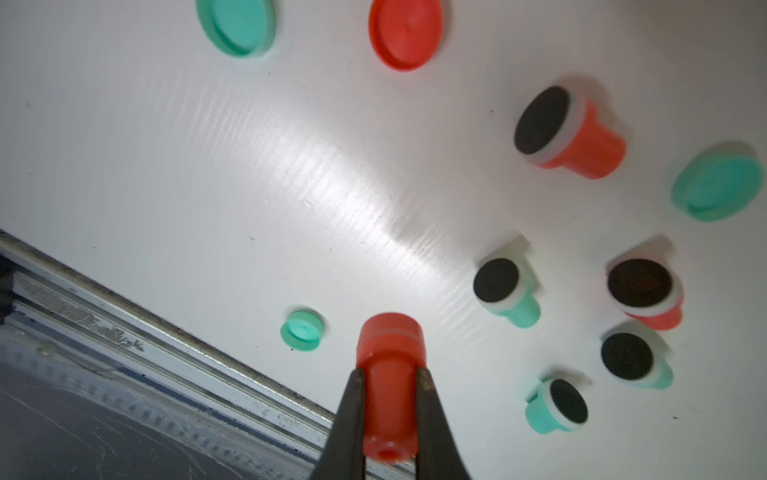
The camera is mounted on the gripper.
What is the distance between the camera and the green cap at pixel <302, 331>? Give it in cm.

17.5 cm

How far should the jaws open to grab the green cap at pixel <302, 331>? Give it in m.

0.026 m

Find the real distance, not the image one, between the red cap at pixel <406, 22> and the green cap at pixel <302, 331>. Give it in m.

0.164 m

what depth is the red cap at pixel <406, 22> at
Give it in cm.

9.7 cm

